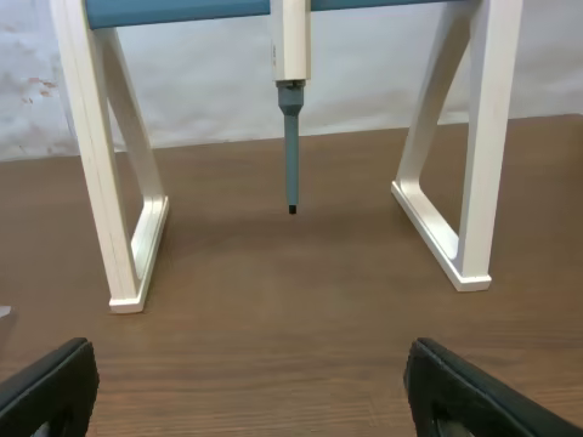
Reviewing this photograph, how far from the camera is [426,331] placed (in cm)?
30.2

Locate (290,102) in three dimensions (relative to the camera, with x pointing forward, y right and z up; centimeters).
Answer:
(26.2, -0.1, 7.6)

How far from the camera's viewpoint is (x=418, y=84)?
0.597 meters

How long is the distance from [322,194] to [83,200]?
29.0 cm

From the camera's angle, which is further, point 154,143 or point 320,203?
point 154,143

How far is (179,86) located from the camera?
549 mm

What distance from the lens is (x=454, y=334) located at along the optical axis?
30.0cm

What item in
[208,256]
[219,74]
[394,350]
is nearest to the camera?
[394,350]

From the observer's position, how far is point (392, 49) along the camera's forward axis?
56.7 cm

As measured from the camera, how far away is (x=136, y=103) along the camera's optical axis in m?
0.348

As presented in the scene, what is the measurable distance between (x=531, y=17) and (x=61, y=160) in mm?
699

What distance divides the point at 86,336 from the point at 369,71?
0.493 metres

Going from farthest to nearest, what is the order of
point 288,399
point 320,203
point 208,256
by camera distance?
point 320,203 > point 208,256 > point 288,399

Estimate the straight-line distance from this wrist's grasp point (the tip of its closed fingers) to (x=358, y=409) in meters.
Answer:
0.182

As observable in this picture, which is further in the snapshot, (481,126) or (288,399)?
(481,126)

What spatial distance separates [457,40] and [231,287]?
0.265 meters

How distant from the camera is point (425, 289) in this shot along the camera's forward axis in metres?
0.340

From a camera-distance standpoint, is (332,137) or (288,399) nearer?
(288,399)

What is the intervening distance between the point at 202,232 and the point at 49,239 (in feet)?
0.542

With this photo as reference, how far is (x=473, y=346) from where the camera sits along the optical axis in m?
0.291

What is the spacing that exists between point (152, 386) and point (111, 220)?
124mm

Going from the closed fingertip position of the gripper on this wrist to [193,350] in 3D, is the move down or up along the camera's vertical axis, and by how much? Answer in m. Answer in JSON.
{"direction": "down", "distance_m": 0.061}

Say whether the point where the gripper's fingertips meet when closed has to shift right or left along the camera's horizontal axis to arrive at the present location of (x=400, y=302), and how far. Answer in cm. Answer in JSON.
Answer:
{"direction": "right", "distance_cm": 9.5}

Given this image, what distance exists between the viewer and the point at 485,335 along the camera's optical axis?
300 mm

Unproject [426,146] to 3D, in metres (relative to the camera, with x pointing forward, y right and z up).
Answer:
(0.409, 0.132, 0.072)

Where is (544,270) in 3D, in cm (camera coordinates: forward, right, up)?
(35.9, 21.3, -4.4)

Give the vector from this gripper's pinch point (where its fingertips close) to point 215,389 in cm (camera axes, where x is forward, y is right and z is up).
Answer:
(16.2, -4.1, -7.8)
